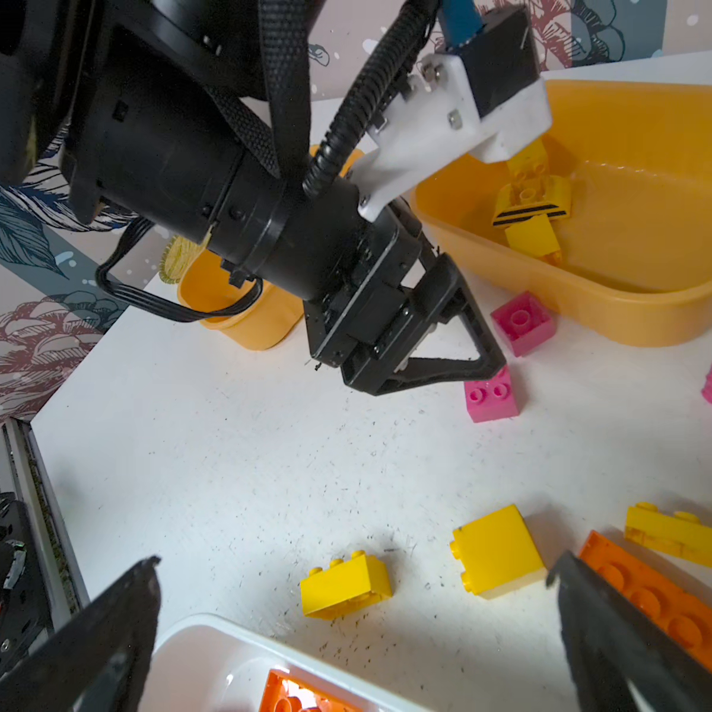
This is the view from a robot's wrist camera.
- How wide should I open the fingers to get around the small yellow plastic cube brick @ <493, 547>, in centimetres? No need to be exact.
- Approx. 4 centimetres
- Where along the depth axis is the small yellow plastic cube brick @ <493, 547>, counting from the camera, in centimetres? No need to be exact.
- Approx. 22 centimetres
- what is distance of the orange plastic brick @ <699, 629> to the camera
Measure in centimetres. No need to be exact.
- Approx. 18 centimetres
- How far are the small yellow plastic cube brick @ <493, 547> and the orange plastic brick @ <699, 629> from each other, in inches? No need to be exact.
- Approx. 4 inches
